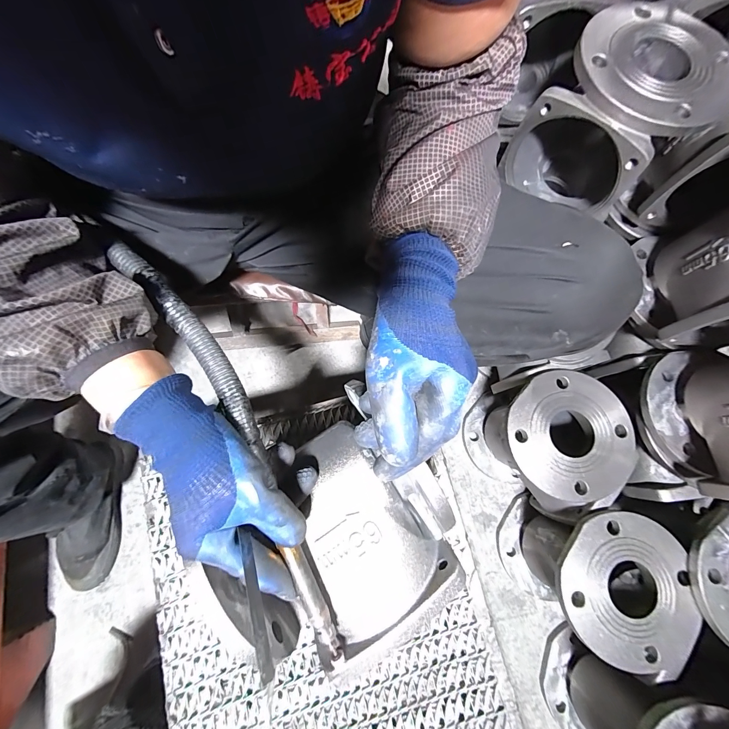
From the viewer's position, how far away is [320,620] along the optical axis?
251mm

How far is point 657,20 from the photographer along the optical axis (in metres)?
0.366

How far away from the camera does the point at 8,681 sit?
0.457m

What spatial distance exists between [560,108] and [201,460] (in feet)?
1.650

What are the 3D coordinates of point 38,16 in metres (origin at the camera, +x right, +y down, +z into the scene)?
(-0.135, -0.144, 0.133)

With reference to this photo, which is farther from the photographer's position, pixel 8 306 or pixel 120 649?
pixel 120 649

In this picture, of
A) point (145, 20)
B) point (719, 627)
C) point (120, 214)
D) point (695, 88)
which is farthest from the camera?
point (719, 627)

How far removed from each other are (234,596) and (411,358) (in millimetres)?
232

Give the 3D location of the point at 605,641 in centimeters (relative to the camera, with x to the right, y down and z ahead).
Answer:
(29.3, 33.8, 39.2)

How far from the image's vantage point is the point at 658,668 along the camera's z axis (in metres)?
0.387

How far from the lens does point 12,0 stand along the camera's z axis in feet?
0.418

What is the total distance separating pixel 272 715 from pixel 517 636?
0.428m

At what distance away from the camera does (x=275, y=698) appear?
37.3cm

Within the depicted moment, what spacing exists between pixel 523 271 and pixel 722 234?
33.2 centimetres

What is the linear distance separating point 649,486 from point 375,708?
0.474m

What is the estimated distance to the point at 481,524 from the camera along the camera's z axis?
60.8cm

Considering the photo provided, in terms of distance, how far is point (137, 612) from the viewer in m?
0.554

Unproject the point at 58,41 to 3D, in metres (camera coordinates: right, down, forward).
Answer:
(-0.134, -0.141, 0.140)

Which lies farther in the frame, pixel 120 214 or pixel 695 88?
pixel 695 88

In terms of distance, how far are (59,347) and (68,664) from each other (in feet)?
2.216

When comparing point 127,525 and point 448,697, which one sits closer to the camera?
point 448,697

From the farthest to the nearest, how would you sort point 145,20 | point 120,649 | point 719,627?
point 120,649
point 719,627
point 145,20

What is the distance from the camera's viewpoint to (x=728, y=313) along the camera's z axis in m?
0.357
